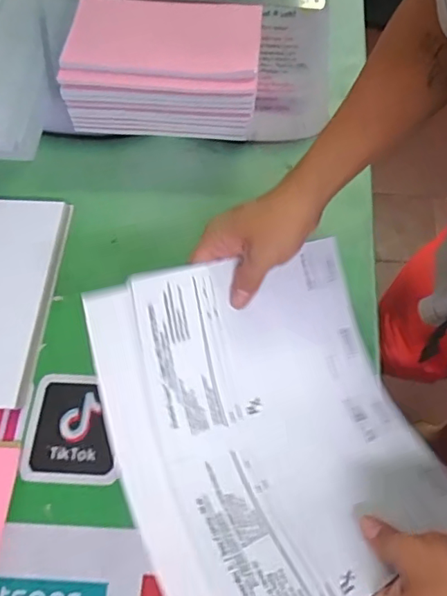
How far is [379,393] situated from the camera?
1.677 feet

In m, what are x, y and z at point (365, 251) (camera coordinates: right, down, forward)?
(0.163, -0.054, 0.583)

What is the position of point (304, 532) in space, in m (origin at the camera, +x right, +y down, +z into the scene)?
(0.061, 0.165, 0.411)

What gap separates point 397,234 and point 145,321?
1122 millimetres

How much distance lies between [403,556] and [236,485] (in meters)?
0.124

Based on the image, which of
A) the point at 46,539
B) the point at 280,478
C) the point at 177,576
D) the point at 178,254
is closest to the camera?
the point at 177,576

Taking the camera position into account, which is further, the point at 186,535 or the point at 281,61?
the point at 281,61

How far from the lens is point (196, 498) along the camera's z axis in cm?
40.8

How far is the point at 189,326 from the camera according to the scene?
1.424 ft

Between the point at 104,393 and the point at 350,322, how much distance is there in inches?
9.32

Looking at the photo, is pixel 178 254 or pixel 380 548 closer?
pixel 380 548

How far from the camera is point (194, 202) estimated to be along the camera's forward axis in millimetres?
606

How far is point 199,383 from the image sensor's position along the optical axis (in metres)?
0.437

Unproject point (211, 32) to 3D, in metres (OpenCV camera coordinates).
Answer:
(-0.015, -0.297, 0.548)

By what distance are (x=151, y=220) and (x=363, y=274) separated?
248 mm

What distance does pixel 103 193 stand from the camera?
24.31 inches

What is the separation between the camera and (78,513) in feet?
1.743

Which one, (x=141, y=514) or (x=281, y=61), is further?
(x=281, y=61)

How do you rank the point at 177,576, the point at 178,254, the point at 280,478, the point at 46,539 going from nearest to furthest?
the point at 177,576 < the point at 280,478 < the point at 46,539 < the point at 178,254

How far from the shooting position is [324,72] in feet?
2.121

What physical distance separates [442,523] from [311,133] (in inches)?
16.91

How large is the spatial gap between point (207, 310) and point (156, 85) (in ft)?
0.878

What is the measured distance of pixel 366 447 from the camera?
47.0 cm
